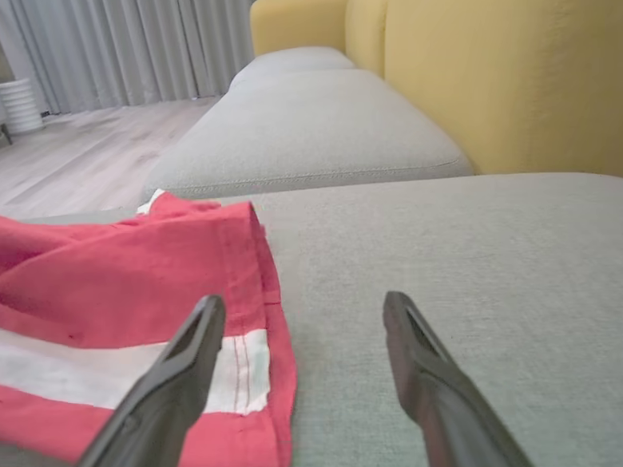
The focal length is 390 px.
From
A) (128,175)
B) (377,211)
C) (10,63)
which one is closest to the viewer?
(377,211)

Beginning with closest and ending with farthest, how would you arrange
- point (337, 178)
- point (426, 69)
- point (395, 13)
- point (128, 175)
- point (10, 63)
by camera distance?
point (337, 178), point (426, 69), point (395, 13), point (128, 175), point (10, 63)

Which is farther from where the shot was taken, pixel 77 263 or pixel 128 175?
pixel 128 175

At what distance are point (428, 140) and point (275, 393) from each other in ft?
1.94

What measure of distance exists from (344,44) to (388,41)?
1270 mm

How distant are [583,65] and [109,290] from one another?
59.8 cm

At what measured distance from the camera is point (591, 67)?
0.52m

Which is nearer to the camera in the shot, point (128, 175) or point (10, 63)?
point (128, 175)

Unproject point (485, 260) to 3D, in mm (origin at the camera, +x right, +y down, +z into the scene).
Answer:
(124, 20, 286)

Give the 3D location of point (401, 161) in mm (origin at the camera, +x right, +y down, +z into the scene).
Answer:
(137, -108, 622)

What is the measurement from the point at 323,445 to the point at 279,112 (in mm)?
763

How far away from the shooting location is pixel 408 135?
69.7 centimetres

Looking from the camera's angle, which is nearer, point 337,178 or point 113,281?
point 113,281

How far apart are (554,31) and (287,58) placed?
176.9 cm

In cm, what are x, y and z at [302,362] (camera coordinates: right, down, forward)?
(-0.5, 7.1, 21.3)

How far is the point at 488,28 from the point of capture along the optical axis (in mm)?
641

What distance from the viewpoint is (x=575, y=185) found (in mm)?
430

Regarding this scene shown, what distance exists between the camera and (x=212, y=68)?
3.46 metres

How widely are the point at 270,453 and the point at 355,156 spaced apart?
529mm

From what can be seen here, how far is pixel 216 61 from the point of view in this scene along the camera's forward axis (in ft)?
11.28

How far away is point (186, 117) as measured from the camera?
283.4cm

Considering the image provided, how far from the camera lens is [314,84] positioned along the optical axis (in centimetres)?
117.7

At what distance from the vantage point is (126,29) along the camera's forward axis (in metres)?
3.31
